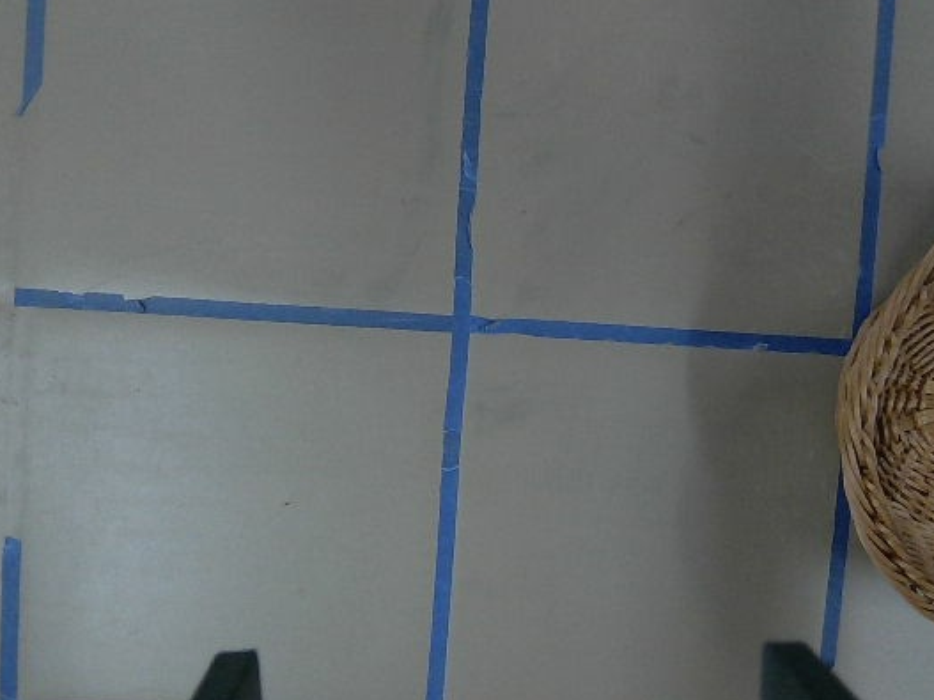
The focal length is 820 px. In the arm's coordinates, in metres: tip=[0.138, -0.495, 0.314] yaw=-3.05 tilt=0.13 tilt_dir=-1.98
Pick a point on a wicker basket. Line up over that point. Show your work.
Wicker basket: at (924, 385)
Going straight down, the gripper lands at: (435, 468)
Gap right in the picture ≈ 0.284 m
Gap up in the picture ≈ 0.041 m
Picture right, in the arm's axes = (cos(yaw), sin(yaw)) = (cos(-3.05), sin(-3.05)) = (-0.996, -0.091)
Picture up, in the arm's axes = (-sin(yaw), cos(yaw)) = (0.091, -0.996)
Move = gap right × picture right + gap up × picture up = 0.284 × (-0.996, -0.091) + 0.041 × (0.091, -0.996) = (-0.279, -0.067) m
Target = tip + move = (0.138, -0.495) + (-0.279, -0.067) = (-0.141, -0.562) m
Length of the move = √((-0.279)² + (-0.067)²) = 0.287 m
Lined up before moving (within 0.02 m)? 0.287 ≥ 0.02, so no
